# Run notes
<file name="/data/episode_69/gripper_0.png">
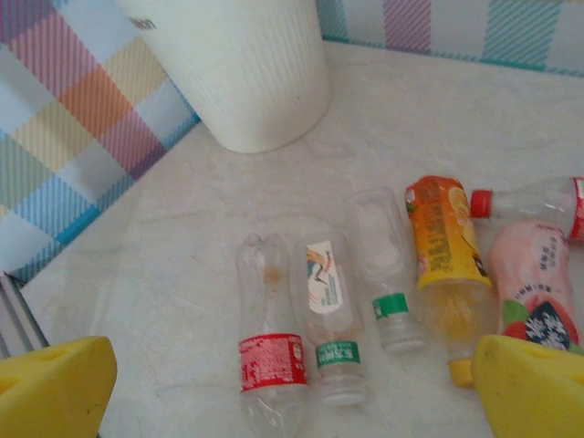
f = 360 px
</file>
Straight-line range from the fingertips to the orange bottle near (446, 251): 11 inches.
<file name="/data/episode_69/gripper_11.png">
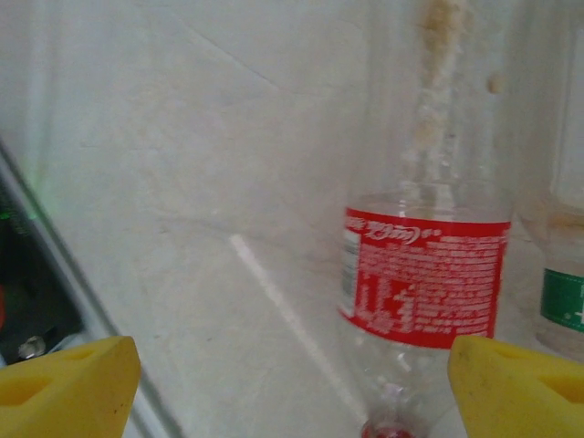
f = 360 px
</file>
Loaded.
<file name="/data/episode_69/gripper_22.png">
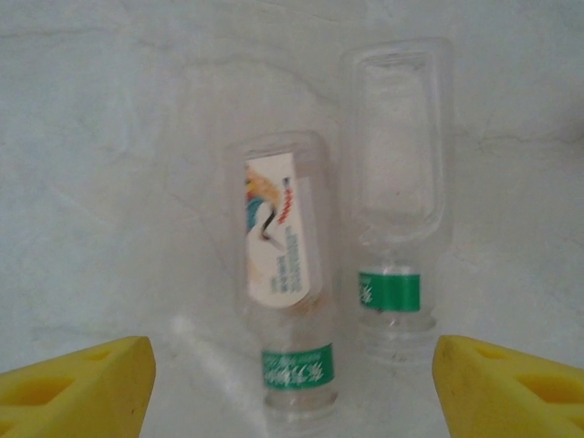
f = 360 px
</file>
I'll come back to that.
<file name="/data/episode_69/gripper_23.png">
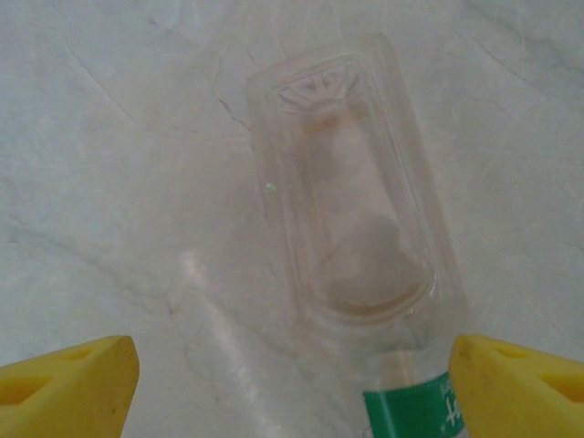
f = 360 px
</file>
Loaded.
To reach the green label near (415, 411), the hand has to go right.
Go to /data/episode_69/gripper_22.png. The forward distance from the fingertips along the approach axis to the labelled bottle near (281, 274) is 3 inches.
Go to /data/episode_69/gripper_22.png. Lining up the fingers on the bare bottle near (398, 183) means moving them 2 inches to the right and 0 inches up.
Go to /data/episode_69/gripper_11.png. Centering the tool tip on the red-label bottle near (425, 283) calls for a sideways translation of 2 inches to the right.
